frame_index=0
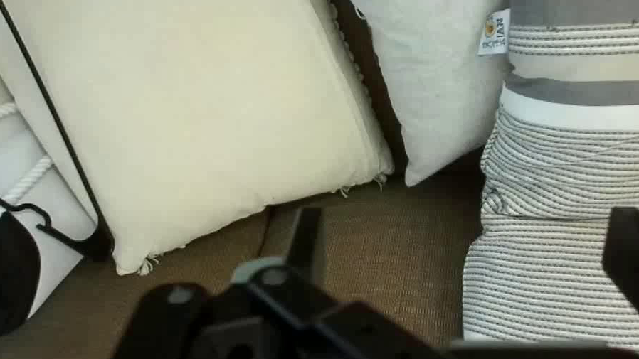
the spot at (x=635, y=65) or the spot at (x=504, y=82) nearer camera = spot at (x=635, y=65)
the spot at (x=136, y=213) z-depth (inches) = 28.3
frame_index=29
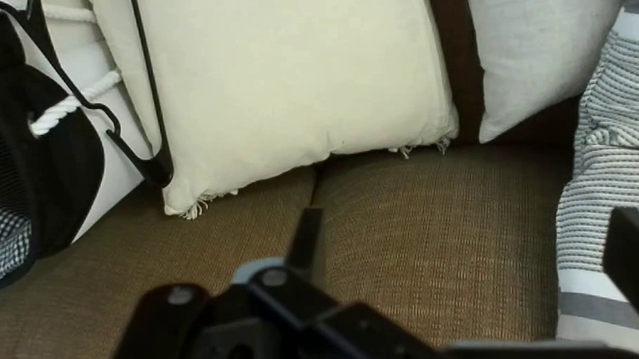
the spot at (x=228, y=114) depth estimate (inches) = 25.9
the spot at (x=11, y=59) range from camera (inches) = 20.9
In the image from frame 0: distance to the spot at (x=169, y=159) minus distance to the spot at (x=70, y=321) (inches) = -5.0
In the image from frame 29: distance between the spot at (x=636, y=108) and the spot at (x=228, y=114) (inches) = 18.2
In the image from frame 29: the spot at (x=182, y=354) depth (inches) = 3.7
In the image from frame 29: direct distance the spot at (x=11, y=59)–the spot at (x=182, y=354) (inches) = 21.1
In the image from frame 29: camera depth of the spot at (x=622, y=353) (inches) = 3.6
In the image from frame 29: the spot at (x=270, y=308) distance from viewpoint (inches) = 4.2
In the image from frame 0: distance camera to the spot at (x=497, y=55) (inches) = 20.9
